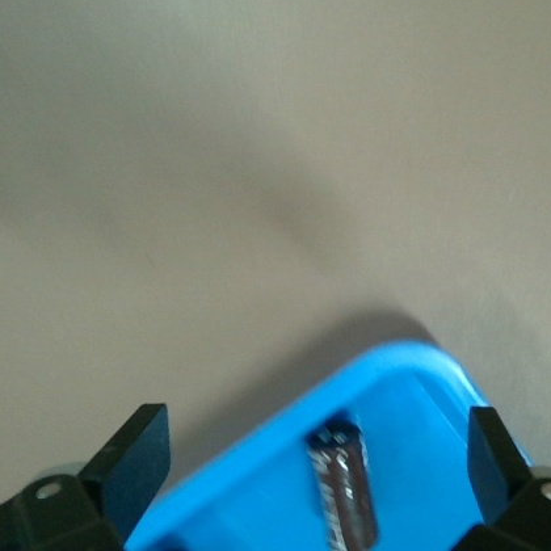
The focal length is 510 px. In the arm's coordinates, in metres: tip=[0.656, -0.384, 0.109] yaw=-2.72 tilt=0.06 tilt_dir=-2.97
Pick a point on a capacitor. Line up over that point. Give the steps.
Capacitor: pixel (344, 487)
Spot straight below the gripper: (318, 336)
Error right in the image: about 0.012 m
Error up in the image: about -0.074 m
Image right, in the arm's axes = (cos(yaw), sin(yaw)) = (cos(-2.72), sin(-2.72)) = (-0.912, -0.409)
Image up, in the arm's axes = (-sin(yaw), cos(yaw)) = (0.409, -0.912)
Move = error right * image right + error up * image up = 0.012 * (-0.912, -0.409) + (-0.074) * (0.409, -0.912) = (-0.041, 0.063) m
Target = tip + move = (0.656, -0.384) + (-0.041, 0.063) = (0.615, -0.321) m
Distance to move = sqrt((-0.041)^2 + 0.063^2) = 0.075 m
Lined up before the move (within 0.02 m)? 0.075 >= 0.02, so no
